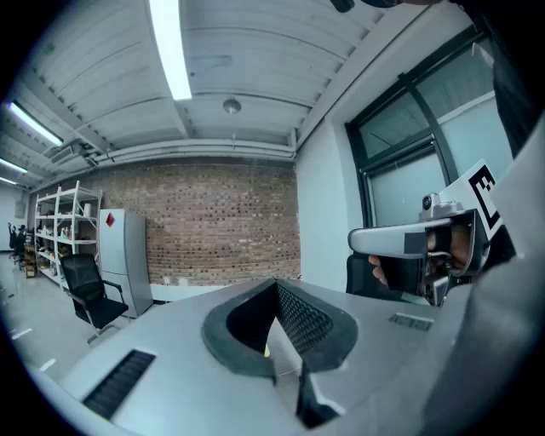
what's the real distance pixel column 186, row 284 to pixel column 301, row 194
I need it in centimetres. 244.0cm
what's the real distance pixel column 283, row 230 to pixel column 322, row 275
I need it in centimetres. 96.0cm
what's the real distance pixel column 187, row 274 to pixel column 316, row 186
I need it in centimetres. 238.5cm
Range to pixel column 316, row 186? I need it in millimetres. 1763mm
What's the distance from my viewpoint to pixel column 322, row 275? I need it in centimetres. 162.2cm
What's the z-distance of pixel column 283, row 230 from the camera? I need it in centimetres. 221.4cm
